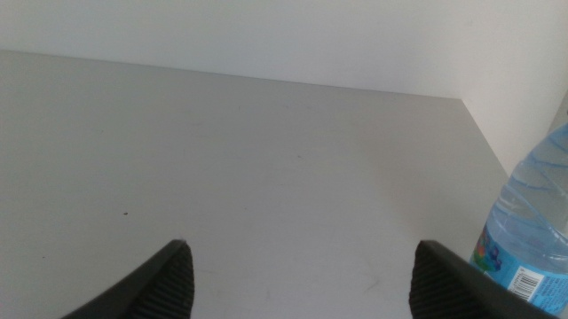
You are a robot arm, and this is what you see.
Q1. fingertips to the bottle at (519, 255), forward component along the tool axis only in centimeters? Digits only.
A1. 11.2

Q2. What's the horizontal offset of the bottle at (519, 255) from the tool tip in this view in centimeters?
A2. right 13.7

